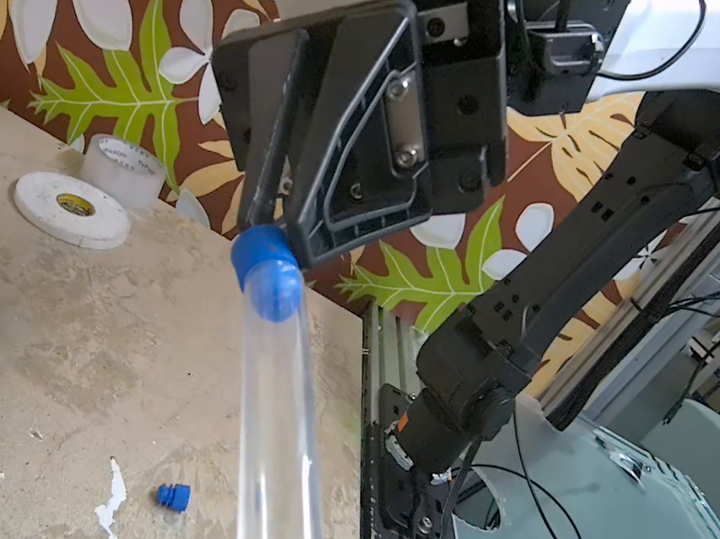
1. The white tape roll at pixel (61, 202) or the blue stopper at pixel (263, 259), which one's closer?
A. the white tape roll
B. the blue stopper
B
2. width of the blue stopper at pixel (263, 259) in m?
0.015 meters
